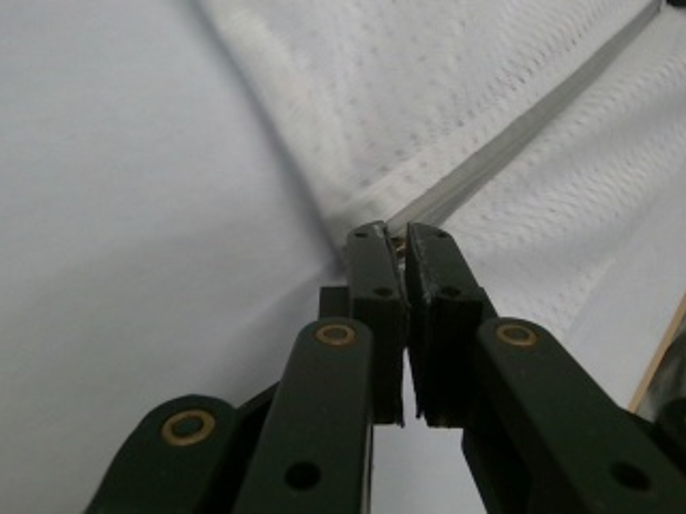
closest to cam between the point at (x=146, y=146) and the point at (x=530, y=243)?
point at (x=146, y=146)
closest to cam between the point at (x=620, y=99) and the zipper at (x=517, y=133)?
zipper at (x=517, y=133)
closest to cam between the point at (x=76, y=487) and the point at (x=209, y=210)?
point at (x=76, y=487)
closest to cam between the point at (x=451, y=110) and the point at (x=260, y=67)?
point at (x=260, y=67)
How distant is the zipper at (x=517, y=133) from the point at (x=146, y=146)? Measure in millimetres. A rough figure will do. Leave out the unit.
132
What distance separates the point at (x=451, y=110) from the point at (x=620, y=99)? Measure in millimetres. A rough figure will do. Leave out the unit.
98
